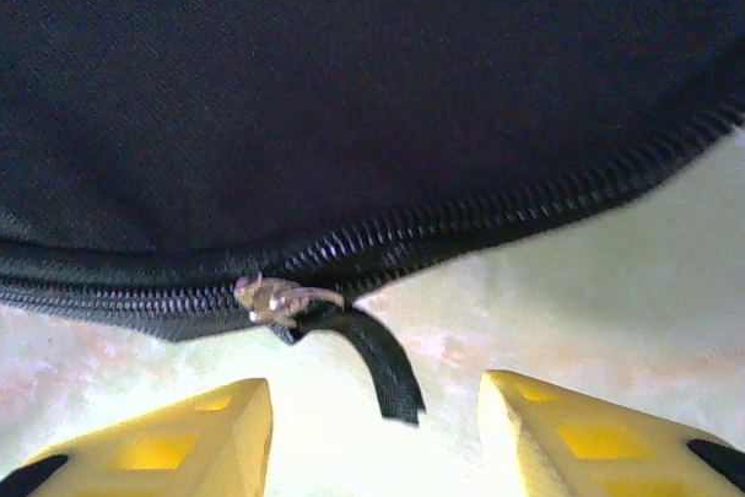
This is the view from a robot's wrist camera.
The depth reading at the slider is 7.9 centimetres.
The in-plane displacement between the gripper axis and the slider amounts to 1.8 centimetres left and 2.6 centimetres up.
